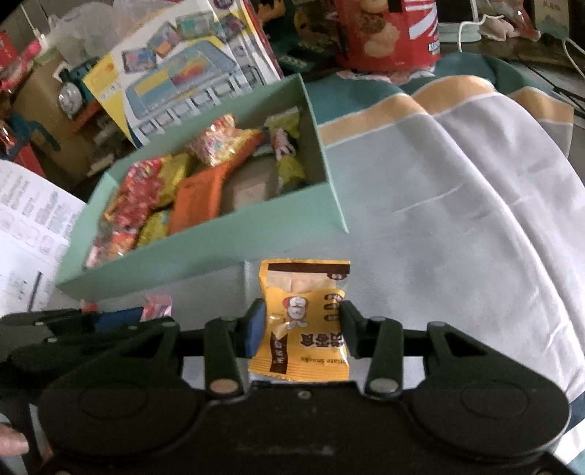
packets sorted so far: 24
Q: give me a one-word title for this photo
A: snacktime
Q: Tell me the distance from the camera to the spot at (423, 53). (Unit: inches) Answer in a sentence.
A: The picture puts the spot at (423, 53) at a depth of 12.2 inches.
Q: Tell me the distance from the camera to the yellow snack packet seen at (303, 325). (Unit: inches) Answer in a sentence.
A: Measured from the camera, the yellow snack packet seen at (303, 325) is 5.3 inches away.
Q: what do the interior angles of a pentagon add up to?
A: 540 degrees
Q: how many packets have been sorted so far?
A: 24 packets
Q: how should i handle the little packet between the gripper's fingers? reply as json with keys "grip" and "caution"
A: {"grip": "light, even pressure on both sides", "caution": "don't squeeze hard or the packet could burst or its contents get crushed"}
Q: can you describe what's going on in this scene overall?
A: a black gripper is positioned around a small packet with a cartoon character on it, over a pale cloth with a striped border. behind it is an open light green box with colourful packets and an orange item inside. more clutter, including a red container and a printed carton, fills the background.
